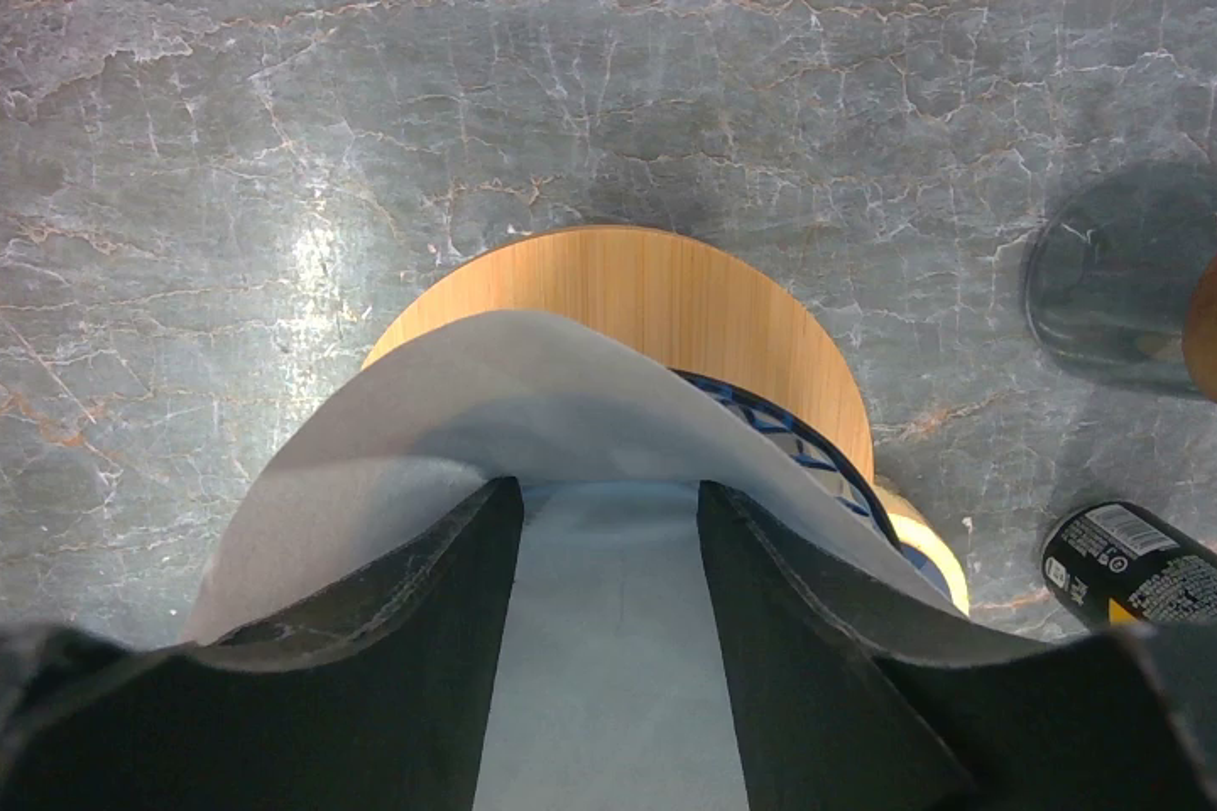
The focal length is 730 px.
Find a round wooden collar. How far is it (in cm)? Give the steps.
Pixel: (646, 277)
Edges: (437, 282), (852, 376)
Apparent size = √((852 − 437)² + (376 − 282)²) = 426 px
Physical size ≈ 8.8 cm
Depth = focal length × physical size / apparent size = 730 × 8.8 / 426 = 15.1 cm
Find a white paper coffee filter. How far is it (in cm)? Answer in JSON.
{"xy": [524, 387], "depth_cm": 12.3}
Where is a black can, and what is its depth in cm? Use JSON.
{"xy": [1150, 566], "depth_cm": 28.5}
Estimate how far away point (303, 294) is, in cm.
28.3
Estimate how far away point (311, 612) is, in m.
0.082
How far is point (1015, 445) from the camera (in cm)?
32.2
